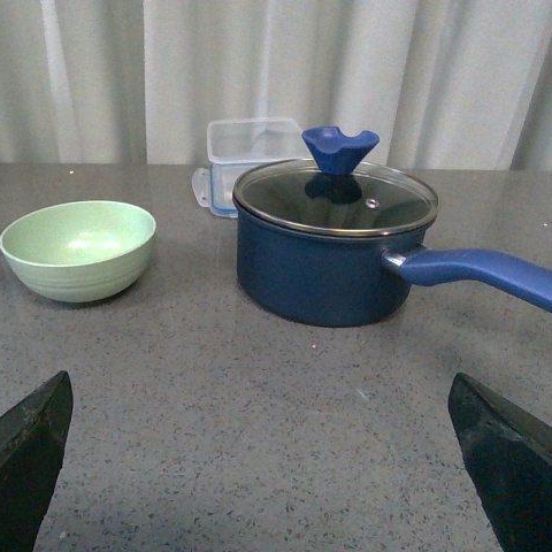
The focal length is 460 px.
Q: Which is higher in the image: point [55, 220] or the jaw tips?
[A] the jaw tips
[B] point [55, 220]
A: B
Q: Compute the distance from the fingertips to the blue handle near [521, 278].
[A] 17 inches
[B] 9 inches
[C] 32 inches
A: B
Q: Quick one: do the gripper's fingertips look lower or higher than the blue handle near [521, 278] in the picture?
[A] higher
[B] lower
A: B
